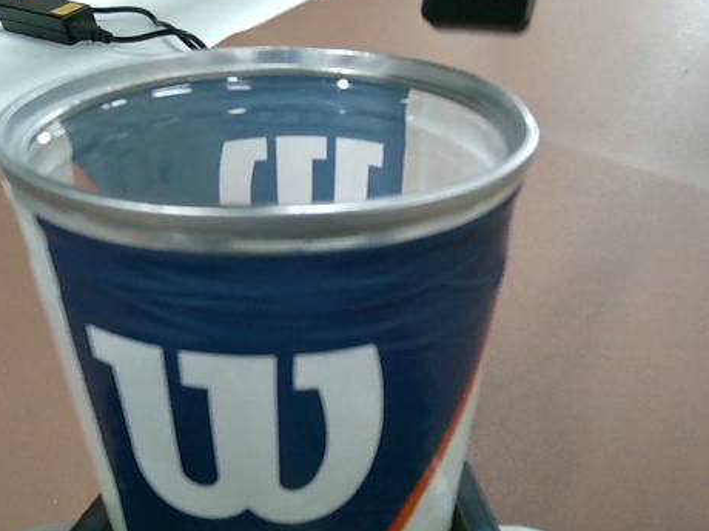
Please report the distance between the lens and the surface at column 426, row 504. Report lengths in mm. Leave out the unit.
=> 112
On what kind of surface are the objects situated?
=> A plain, brownish flat surface
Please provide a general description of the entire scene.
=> An open cylindrical container with a metallic rim, decorated in dark blue with a large white letter "W", stands in the foreground. Behind it, a black device with attached cables rests on a white area at the upper left, and part of another dark object is visible along the top edge. The surrounding surface is a plain brownish colour.
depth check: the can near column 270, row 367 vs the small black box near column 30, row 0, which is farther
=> small black box
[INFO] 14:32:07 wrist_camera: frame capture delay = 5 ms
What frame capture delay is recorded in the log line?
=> The recorded frame capture delay is 5 ms.
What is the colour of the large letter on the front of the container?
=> White
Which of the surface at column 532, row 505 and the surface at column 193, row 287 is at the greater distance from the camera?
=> surface at column 532, row 505
